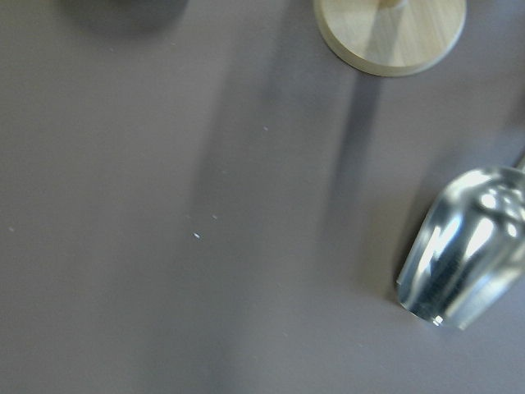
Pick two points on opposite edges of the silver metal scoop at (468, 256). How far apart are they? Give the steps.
Physical size ~ 15.1 cm
Opposite edges: (438, 325), (509, 168)
Apparent size = sqrt((509 - 438)**2 + (325 - 168)**2) = 172 px
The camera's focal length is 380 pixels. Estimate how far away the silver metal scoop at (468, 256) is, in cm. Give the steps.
Distance from the camera = focal length * physical size / apparent size = 380 * 15.1 / 172 = 33.4 cm
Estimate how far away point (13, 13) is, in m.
0.369
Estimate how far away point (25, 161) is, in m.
0.350
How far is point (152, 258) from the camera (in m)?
0.342
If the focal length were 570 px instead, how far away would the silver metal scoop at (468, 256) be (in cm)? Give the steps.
Distance from the camera = focal length * physical size / apparent size = 570 * 15.1 / 172 = 50.0 cm
